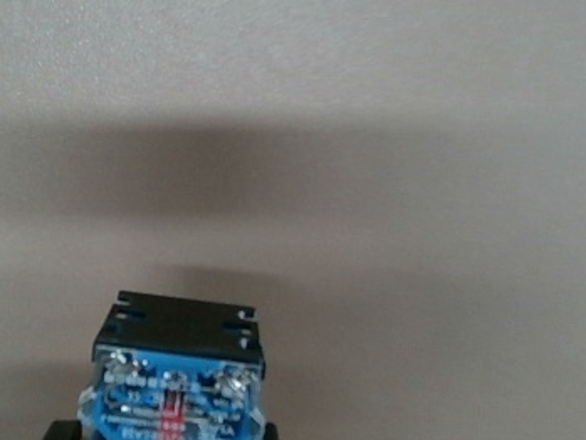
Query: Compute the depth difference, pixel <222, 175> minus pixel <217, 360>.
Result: 2.5 inches
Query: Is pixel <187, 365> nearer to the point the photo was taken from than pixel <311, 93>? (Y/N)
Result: Y
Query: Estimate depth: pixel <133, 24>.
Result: 7.1 inches
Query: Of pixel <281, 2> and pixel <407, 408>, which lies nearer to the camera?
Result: pixel <281, 2>
